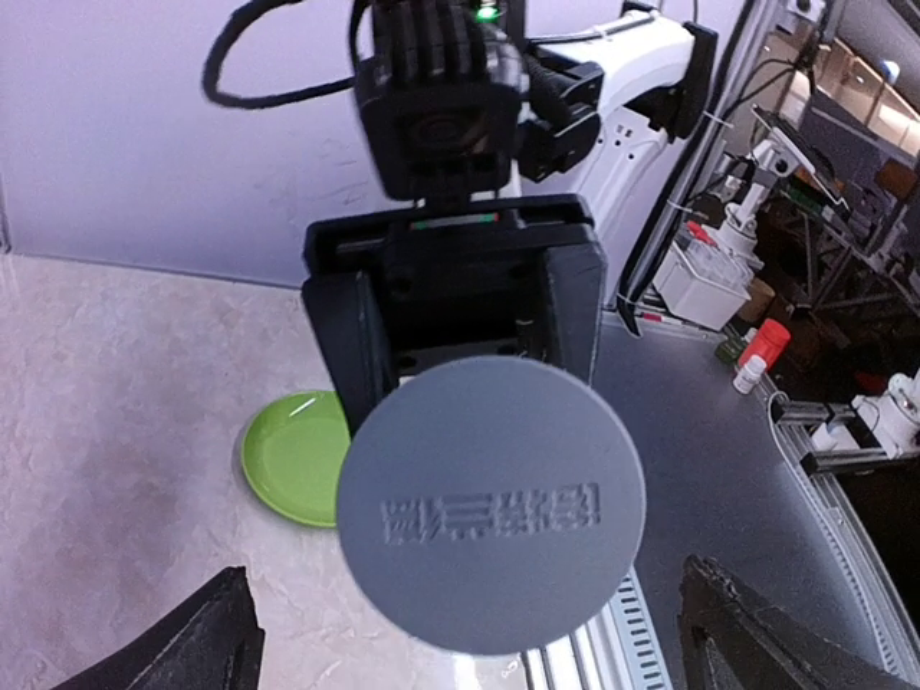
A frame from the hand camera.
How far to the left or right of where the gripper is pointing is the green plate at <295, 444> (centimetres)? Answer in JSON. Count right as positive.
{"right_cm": -15.1}
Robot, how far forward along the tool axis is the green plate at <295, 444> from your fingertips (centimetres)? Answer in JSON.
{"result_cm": 29.5}
